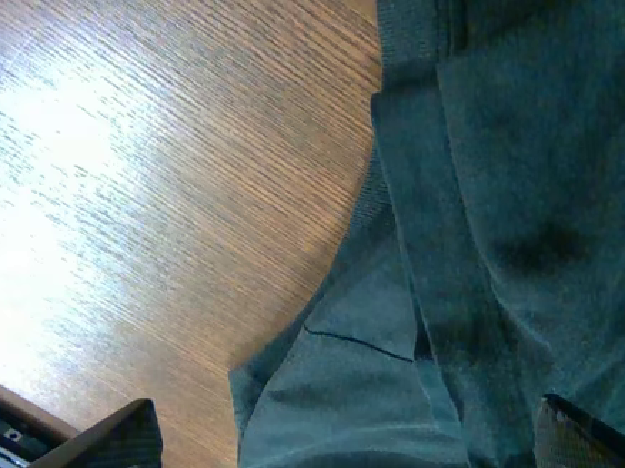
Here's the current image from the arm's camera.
Give me the in-plane correction for aiming the gripper at the shirt @ (578, 186). (Unit: mm) Number only. Count right and down as positive. -> +70, -30
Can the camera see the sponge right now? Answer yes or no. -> No.
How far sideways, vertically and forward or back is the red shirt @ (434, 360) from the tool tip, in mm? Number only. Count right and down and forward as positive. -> Not in this picture.
